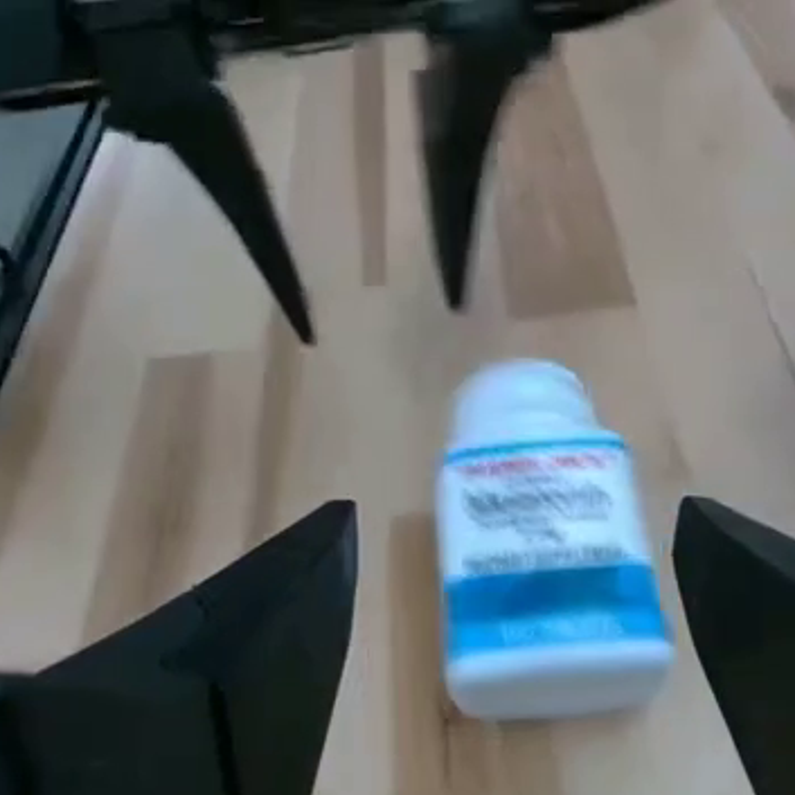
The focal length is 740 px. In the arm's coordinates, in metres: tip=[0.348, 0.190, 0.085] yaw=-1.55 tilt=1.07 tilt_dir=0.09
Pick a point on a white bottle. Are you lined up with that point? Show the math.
White bottle: pixel (557, 627)
Going straight down, the gripper lands at: (537, 679)
Gap right in the image ≈ 0.005 m
Gap up in the image ≈ 0.009 m
Image right, in the arm's axes = (cos(yaw), sin(yaw)) = (cos(-1.55), sin(-1.55)) = (0.021, -1.000)
Image up, in the arm's axes = (-sin(yaw), cos(yaw)) = (1.000, 0.021)
Move = gap right × image right + gap up × image up = 0.005 × (0.021, -1.000) + 0.009 × (1.000, 0.021) = (0.009, -0.005) m
New position = tip + move = (0.348, 0.190) + (0.009, -0.005) = (0.357, 0.185) m
Length of the move = √(0.009² + (-0.005)²) = 0.010 m
Lined up (within 0.02 m)? 0.010 < 0.02, so yes
